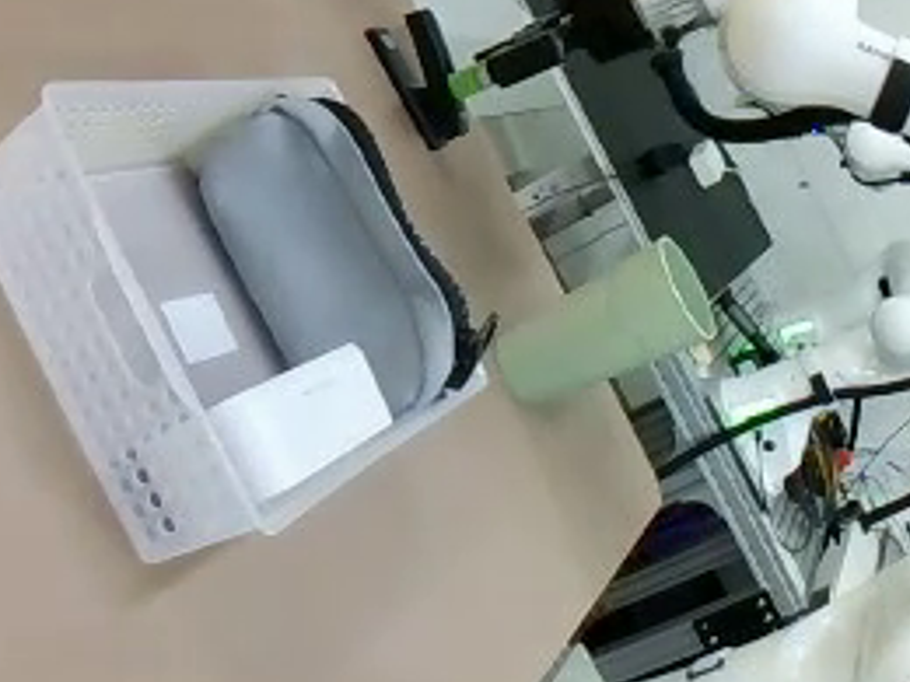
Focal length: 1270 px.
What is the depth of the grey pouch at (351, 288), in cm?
70.4
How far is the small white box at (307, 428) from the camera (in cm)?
58.5
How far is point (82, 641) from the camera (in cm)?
50.2
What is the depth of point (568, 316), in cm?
97.9
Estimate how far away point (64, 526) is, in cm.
52.2
